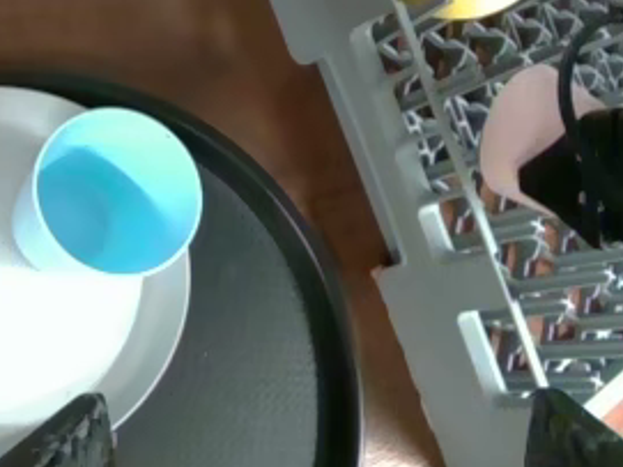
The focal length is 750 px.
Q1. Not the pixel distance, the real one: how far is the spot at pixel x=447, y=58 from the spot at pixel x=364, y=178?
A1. I'd say 140 mm.

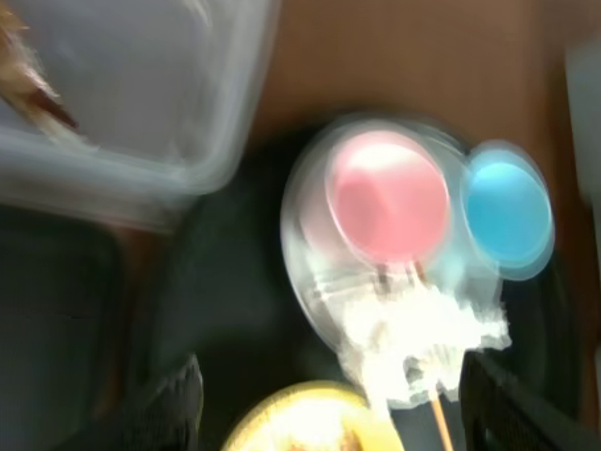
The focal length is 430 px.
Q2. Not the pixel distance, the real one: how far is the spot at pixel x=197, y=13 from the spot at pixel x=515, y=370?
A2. I'd say 389 mm.

